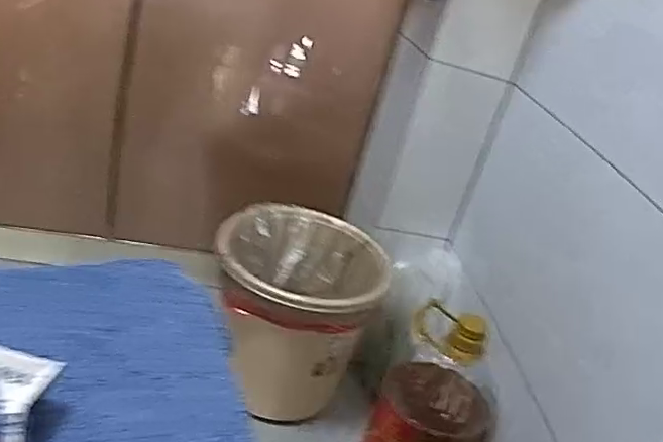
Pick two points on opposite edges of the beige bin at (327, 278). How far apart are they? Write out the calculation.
Actual span: about 34.7 cm
Edge pixels: (295, 206), (323, 408)
Span in the image = sqrt((323 - 295)^2 + (408 - 206)^2) = 204 px
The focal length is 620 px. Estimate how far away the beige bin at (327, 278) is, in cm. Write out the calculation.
Depth = focal length * actual span / span in the image = 620 * 34.7 / 204 = 105.5 cm
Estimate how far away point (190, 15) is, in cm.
94.3
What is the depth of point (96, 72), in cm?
96.9
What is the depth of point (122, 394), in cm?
37.6
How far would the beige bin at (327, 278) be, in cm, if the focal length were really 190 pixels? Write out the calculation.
Depth = focal length * actual span / span in the image = 190 * 34.7 / 204 = 32.3 cm
